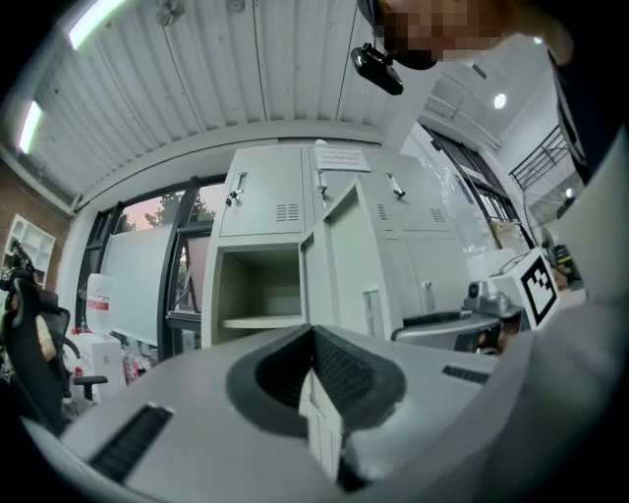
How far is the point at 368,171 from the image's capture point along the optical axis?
528 mm

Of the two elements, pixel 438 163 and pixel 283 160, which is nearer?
pixel 283 160

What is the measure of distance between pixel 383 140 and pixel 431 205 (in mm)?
1300

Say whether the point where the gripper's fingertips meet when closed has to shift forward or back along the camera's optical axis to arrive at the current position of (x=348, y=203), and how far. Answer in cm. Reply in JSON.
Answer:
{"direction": "forward", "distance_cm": 12.1}

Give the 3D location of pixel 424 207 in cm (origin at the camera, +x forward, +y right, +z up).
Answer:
(48.8, 43.2, 17.0)

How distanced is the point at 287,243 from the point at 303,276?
10.5 centimetres

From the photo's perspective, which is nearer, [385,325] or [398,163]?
[385,325]

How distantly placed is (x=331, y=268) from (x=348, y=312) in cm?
8.1

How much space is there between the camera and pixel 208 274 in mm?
357

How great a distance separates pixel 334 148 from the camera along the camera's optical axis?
565mm

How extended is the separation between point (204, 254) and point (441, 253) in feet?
5.384

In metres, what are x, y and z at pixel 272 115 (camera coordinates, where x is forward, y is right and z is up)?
(1.157, -0.410, 1.376)

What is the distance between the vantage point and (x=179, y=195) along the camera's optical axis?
4.450 ft

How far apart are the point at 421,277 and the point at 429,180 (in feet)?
1.660

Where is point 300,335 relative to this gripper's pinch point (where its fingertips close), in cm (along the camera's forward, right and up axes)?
(-2.0, -1.7, -0.2)

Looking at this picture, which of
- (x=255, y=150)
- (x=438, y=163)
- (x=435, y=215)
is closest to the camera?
(x=435, y=215)

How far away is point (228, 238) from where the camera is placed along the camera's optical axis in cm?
39.8

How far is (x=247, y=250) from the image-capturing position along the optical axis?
40.9 cm

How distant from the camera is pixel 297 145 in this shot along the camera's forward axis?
56.0 cm

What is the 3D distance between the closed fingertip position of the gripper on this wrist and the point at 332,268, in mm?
152

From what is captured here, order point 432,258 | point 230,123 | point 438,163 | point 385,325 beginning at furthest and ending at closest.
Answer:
point 438,163
point 230,123
point 432,258
point 385,325

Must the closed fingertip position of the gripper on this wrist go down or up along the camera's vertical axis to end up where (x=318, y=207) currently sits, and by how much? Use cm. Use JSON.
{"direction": "up", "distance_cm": 18.9}

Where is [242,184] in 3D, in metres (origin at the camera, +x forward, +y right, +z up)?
(0.471, -0.252, 0.239)

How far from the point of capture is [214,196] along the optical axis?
1397 millimetres

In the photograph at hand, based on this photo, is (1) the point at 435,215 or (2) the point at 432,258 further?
(1) the point at 435,215

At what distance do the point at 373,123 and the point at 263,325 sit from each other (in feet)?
6.602

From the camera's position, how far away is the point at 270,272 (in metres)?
0.678
